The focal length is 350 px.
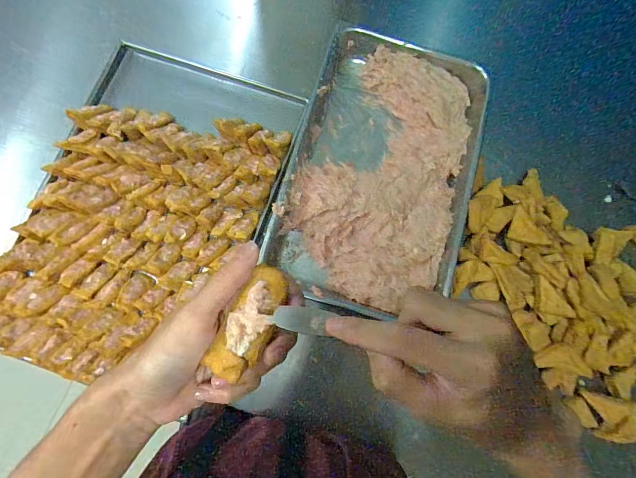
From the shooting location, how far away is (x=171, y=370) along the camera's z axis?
0.230m

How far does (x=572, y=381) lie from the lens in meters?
0.612

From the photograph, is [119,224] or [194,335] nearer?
[194,335]

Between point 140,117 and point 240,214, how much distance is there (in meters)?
0.290

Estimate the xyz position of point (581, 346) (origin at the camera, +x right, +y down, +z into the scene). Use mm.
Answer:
(444, 181, 590)

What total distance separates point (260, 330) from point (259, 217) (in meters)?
0.420

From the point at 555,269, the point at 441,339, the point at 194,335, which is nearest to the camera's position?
the point at 441,339

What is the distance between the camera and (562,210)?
669 mm

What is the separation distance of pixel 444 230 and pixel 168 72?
2.222 ft

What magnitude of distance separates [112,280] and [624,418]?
0.910m

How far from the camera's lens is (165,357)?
0.226 metres

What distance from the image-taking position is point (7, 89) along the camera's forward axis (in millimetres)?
955

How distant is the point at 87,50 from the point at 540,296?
146.0cm

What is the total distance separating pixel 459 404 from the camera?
21.2cm

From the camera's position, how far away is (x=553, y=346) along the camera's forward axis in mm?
609

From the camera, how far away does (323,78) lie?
0.688 meters

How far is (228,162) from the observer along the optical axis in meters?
0.654

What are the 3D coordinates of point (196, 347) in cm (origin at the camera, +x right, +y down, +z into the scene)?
(-8.1, 7.2, 23.5)

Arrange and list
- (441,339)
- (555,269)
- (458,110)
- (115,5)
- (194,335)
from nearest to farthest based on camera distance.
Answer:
(441,339)
(194,335)
(555,269)
(458,110)
(115,5)

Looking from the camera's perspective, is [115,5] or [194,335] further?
[115,5]

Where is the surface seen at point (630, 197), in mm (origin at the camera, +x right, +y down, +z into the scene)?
(601, -79, 674)

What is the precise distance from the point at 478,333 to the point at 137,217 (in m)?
0.622

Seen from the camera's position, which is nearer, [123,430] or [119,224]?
[123,430]
